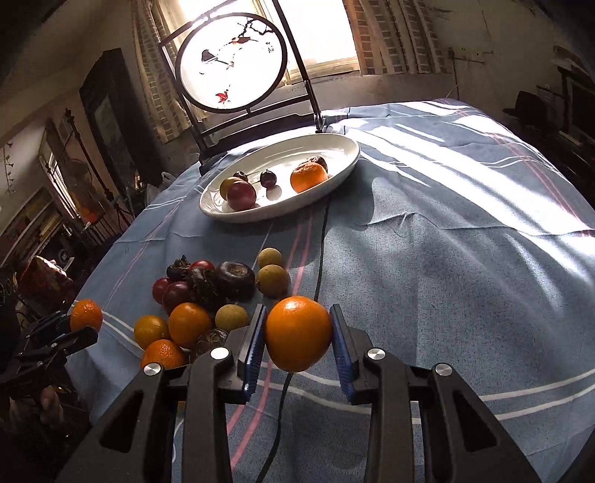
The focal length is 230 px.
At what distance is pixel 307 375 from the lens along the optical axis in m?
0.127

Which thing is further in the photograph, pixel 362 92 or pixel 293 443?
pixel 362 92

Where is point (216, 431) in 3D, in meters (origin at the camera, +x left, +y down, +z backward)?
(0.022, 0.047, -0.044)

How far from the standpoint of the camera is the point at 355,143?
303 mm

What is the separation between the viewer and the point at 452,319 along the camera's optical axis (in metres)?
0.122

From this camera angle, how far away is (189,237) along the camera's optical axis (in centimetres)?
32.1

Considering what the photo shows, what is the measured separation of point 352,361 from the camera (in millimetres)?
75

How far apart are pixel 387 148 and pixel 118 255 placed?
1.914 feet

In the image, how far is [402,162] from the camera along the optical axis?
11.71 inches

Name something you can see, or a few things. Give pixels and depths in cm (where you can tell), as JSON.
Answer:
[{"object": "black cable", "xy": [322, 241]}, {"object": "small yellow-green fruits", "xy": [273, 281], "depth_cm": 18.1}]

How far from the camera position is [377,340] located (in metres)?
0.129

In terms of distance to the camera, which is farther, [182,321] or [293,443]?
[182,321]

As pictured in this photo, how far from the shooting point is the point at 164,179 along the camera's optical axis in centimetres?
123.0

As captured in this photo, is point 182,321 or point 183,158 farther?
point 183,158

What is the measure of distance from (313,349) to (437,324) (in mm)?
88

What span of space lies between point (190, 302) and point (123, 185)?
204.4 centimetres

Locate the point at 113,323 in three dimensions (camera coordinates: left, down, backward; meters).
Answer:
(0.261, 0.099, -0.231)

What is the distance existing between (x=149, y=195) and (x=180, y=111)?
54.4 cm
